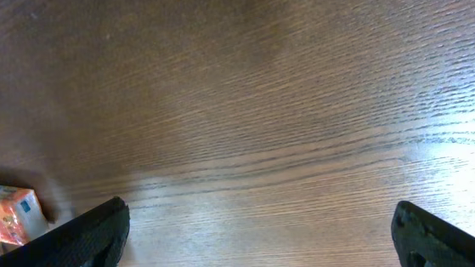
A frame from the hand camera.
The orange pack at 19,224 is located 0.288 m from the end effector's fingertips.
